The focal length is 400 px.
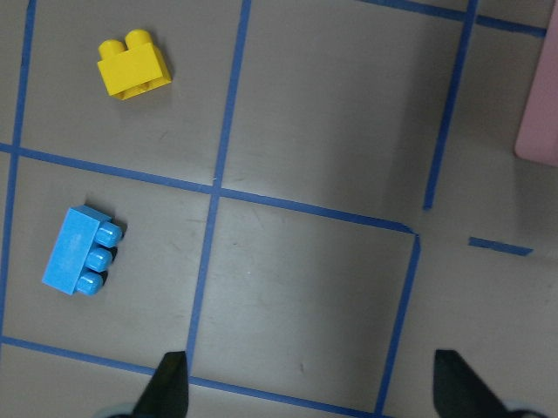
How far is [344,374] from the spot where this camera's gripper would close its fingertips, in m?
0.36

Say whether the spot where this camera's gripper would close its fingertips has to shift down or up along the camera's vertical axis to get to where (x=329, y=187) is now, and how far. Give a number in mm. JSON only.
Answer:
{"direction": "up", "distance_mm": 84}

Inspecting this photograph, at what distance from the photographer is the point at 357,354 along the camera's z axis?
19.17 inches

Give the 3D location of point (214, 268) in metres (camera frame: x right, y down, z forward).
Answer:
(-0.080, 0.069, 0.480)

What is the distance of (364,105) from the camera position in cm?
44.9

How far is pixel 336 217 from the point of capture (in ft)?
1.53

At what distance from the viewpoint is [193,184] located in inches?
18.44

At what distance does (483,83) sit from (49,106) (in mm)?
488

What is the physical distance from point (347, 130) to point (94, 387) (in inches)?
17.42

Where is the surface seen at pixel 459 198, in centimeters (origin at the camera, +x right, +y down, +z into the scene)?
(20.1, -1.3, 45.8)

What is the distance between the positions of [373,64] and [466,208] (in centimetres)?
19.3

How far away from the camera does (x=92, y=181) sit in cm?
47.2

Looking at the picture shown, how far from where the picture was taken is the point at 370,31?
43.9 cm

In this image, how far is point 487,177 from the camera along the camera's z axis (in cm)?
45.4

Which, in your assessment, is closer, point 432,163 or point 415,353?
point 432,163

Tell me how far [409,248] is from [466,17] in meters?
0.26

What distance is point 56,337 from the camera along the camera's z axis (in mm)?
500

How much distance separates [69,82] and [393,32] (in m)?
0.37

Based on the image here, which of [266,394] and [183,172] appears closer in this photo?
[183,172]

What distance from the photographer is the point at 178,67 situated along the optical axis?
1.484 feet

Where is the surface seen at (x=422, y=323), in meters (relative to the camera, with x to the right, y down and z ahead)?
(0.167, 0.134, 0.479)

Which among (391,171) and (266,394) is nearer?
(391,171)

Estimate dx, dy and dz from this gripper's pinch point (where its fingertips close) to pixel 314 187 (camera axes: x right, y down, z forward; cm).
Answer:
(2.5, -8.4, 30.3)

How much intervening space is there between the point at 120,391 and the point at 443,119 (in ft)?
1.66

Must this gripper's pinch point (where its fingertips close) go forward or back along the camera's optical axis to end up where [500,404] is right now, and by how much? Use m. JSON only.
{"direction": "back", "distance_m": 0.048}
